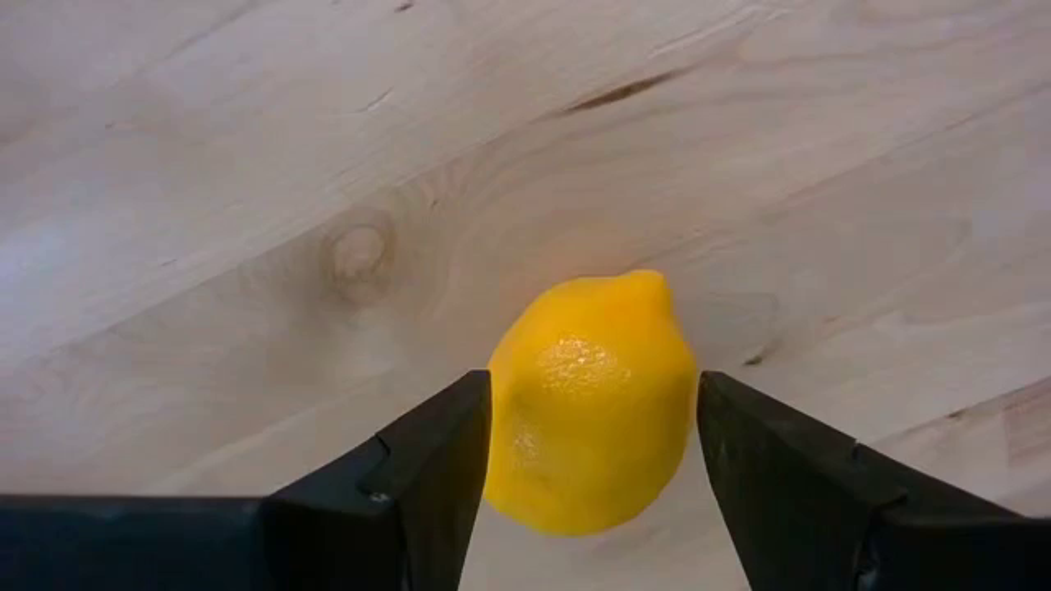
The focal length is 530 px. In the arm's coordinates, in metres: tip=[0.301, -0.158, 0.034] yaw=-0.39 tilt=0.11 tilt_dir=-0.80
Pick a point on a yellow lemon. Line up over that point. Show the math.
Yellow lemon: at (593, 409)
Spot straight below the gripper: (578, 390)
Error right in the image ≈ 0.002 m
Error up in the image ≈ -0.003 m
Image right, in the arm's axes = (cos(yaw), sin(yaw)) = (cos(-0.39), sin(-0.39)) = (0.925, -0.380)
Image up, in the arm's axes = (-sin(yaw), cos(yaw)) = (0.380, 0.925)
Move = error right · image right + error up · image up = 0.002 · (0.925, -0.380) + (-0.003) · (0.380, 0.925) = (0.001, -0.004) m
New position = tip + move = (0.301, -0.158) + (0.001, -0.004) = (0.302, -0.162) m
Length of the move = √(0.001² + (-0.004)²) = 0.004 m
Already lined up (within 0.02 m)? 0.004 < 0.02, so yes
